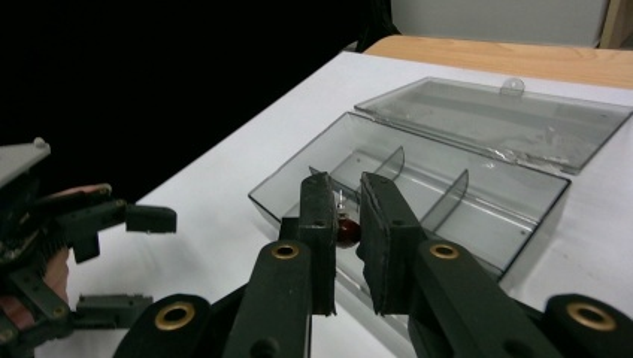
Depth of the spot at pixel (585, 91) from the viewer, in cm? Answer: 28.0 centimetres
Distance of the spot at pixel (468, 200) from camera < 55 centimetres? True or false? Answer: True
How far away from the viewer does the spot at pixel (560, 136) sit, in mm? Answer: 226 millimetres
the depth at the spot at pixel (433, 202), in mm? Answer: 251 millimetres
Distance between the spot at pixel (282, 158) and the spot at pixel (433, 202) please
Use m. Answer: 0.177 metres
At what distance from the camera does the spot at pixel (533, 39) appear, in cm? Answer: 132.9 centimetres
